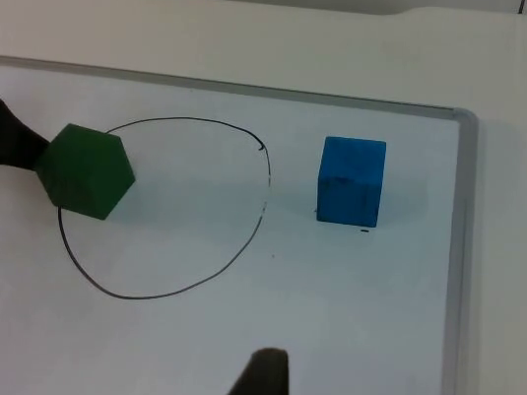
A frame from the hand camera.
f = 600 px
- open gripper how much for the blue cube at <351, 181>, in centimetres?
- Edge to edge, the blue cube at <351, 181> spans 4.8 cm.
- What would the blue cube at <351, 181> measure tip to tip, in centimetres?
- The object referred to as the blue cube at <351, 181> is roughly 6.8 cm long.
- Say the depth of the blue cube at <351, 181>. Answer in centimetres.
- The distance from the camera to the blue cube at <351, 181> comes out to 44.7 cm.
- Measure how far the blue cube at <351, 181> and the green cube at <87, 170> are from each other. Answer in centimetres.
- Measured point to point, the blue cube at <351, 181> and the green cube at <87, 170> are 20.0 cm apart.
